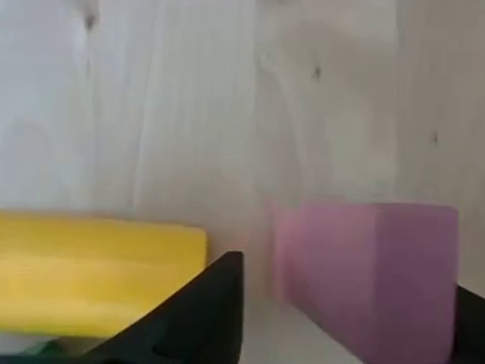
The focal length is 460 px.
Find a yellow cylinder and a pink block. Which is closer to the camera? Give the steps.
Yellow cylinder: at (65, 275), depth ≈ 10.1 cm
Pink block: at (385, 268), depth ≈ 6.9 cm
Compare the depths: 6.9 < 10.1
Closer to the camera: pink block
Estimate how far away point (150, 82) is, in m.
0.14
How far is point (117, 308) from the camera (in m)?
0.10
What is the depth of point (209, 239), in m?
0.14
